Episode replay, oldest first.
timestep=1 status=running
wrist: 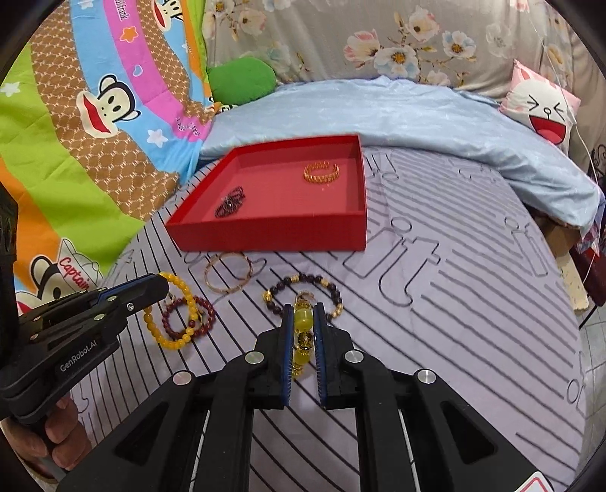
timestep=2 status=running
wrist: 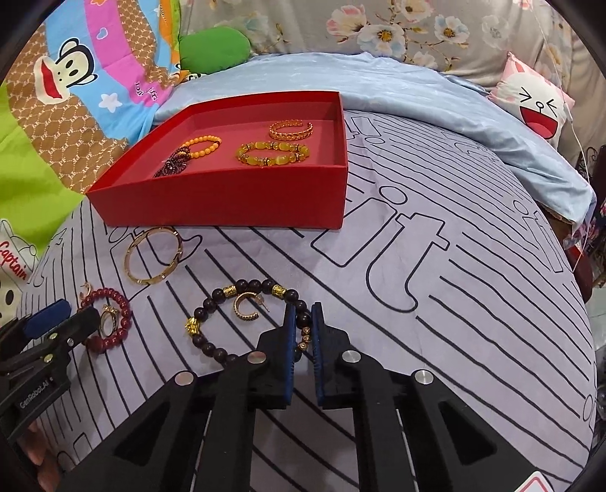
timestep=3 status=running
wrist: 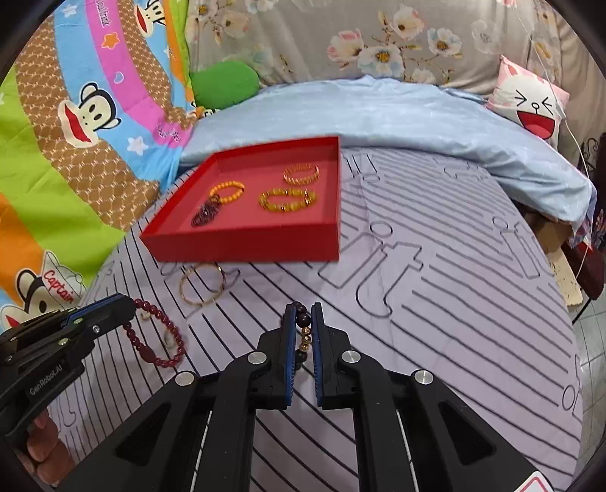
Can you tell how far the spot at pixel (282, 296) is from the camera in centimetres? 21.4 cm
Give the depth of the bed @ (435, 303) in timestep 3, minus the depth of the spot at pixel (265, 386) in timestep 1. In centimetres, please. 11.7 cm
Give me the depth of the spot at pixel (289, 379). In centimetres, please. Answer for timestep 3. 7.1 cm
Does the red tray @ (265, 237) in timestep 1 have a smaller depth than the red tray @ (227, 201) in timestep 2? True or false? false
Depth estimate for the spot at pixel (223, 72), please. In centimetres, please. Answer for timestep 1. 79.8 cm
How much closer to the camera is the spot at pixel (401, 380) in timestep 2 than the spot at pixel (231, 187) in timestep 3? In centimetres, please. 30.2 cm
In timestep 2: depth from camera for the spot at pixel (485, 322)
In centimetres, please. 11.3 cm
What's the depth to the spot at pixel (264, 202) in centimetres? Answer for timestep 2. 14.8 cm
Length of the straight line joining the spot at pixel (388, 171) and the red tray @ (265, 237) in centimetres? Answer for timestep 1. 23.9 cm
